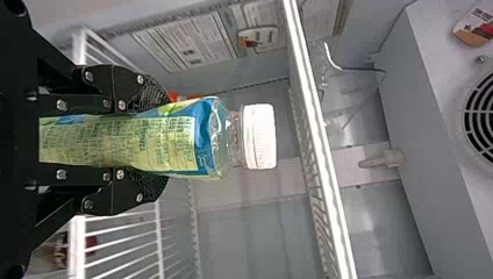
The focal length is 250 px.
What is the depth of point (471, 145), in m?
0.337
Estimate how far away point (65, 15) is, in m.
0.336
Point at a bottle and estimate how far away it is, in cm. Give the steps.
Location: (188, 138)
Opposite edges: (158, 107), (158, 173)
Size in pixels = 173 - 107 = 66 px
Real size ≈ 3.9 cm
Depth = focal length * real size / size in pixels = 250 * 3.9 / 66 = 14.8 cm
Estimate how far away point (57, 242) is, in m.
0.451
